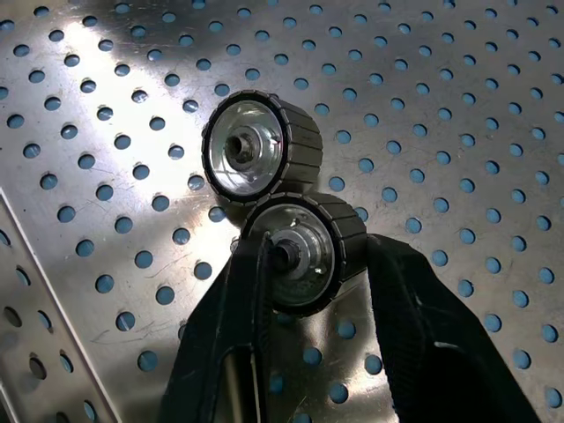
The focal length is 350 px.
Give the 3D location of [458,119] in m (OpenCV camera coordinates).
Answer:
(0.084, -0.043, 0.160)

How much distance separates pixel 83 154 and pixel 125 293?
0.060 m

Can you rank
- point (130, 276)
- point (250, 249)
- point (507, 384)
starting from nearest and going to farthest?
point (507, 384)
point (250, 249)
point (130, 276)

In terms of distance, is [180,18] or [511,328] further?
[180,18]

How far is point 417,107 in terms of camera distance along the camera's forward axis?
16.0cm

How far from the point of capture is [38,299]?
123 millimetres

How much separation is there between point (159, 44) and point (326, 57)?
0.255ft

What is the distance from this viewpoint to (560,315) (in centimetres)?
13.4

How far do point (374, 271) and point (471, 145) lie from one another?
0.340ft

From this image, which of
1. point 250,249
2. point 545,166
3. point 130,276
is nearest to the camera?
point 250,249

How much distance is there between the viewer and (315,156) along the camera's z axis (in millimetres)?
123

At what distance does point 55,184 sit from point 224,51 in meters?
0.093

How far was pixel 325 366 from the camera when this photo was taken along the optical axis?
12.2 centimetres

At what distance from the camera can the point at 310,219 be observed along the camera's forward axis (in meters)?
0.101

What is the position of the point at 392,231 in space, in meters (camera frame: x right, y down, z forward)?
(0.047, 0.008, 0.140)

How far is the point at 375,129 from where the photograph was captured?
0.154 meters

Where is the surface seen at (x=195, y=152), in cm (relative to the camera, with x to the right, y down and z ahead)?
(-3.3, -2.4, 14.4)

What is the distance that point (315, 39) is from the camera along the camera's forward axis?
16.6cm

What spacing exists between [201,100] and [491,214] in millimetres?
133

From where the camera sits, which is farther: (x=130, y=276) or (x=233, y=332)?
(x=130, y=276)

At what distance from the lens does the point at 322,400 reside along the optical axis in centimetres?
12.0

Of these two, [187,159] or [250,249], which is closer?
[250,249]

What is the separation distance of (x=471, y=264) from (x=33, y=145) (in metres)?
0.184
